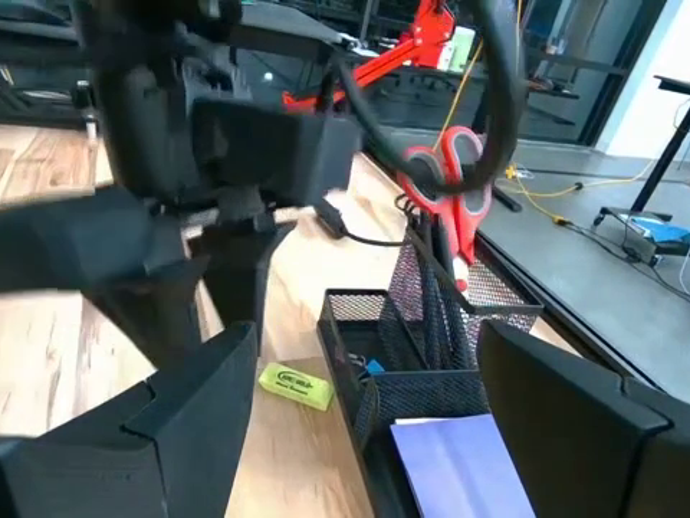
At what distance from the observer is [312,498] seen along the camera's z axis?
0.26 meters

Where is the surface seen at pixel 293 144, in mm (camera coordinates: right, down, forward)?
(-18, -41, 165)

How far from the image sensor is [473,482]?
10.06 inches

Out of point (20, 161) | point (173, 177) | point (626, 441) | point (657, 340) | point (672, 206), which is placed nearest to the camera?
point (626, 441)

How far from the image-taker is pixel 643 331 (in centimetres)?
223.1

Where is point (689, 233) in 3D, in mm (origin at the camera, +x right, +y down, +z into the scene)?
(2280, -167, 3127)

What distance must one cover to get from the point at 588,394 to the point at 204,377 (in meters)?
0.06

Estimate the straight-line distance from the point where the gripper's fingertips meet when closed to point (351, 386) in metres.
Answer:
0.20

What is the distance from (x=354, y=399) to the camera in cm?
29.0

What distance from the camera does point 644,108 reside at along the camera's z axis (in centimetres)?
502.6

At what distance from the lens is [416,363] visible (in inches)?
12.90

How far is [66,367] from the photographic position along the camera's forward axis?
291 mm

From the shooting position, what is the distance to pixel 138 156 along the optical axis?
0.16 meters

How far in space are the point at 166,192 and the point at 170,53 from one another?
0.160ft

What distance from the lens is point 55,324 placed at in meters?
0.32

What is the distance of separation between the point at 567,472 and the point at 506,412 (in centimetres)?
1.9

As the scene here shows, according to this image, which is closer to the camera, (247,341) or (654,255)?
(247,341)

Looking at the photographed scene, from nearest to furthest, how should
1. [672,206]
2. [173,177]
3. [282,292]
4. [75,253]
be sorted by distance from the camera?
[75,253], [173,177], [282,292], [672,206]

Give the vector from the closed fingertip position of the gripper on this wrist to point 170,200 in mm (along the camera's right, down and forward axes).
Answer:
(-73, -41, 64)

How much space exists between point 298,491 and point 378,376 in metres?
0.08

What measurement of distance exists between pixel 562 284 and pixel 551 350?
2.61 m

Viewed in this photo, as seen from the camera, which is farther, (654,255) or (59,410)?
(654,255)

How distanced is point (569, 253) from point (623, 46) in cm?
338.2

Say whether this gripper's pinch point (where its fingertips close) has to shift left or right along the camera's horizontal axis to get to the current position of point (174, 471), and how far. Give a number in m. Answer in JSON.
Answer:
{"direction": "left", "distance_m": 0.030}

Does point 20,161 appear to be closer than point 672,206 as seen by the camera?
Yes

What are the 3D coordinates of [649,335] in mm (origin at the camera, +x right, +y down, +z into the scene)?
(1421, 360, 2203)

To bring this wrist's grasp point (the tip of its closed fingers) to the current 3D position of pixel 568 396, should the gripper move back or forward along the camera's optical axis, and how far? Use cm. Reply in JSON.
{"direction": "back", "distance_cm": 3.6}
